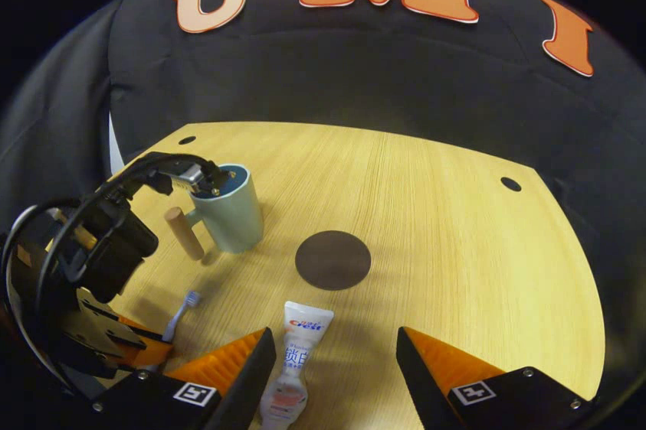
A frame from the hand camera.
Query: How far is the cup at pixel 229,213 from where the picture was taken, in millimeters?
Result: 259 mm
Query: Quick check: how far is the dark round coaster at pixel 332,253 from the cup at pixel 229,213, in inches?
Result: 5.5 in
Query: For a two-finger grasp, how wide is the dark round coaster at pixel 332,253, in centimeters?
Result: 9.5 cm
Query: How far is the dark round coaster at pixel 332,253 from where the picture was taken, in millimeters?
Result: 315 mm
